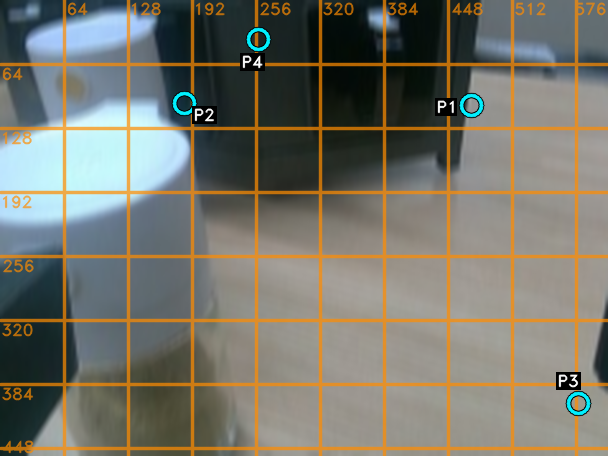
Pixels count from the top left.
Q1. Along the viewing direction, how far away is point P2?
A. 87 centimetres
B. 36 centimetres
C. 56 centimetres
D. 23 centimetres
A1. B.

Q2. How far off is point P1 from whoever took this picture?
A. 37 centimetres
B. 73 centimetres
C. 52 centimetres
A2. C.

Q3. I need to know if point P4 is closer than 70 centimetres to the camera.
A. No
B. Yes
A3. B.

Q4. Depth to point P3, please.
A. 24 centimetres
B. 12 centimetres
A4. A.

